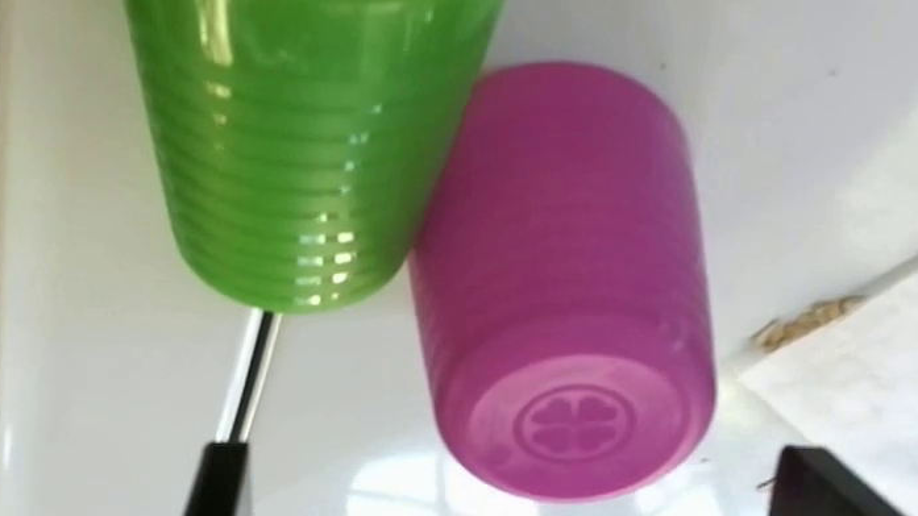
1. How long is the pink cup at (563,252) in actual size? (Unit: m)
0.104 m
2. How far is the green cup at (319,133) from me, looking through this camera? (Unit: m)
0.171 m
3. Quick check: the pink cup at (563,252) wider than 0.2 m? Answer yes or no.
no
4. From the thin metal rod at (252,377), how far is the pink cup at (563,252)? (Unit: m)
0.145 m
5. I need to know which of the thin metal rod at (252,377) and the pink cup at (563,252) is farther from the camera.
the thin metal rod
